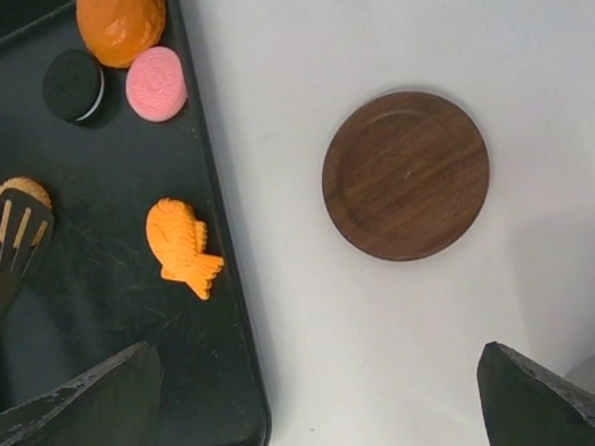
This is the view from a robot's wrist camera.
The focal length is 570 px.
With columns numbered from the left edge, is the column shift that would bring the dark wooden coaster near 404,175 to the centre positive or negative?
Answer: Negative
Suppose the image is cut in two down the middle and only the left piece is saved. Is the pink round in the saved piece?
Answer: Yes
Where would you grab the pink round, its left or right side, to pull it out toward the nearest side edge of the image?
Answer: Left
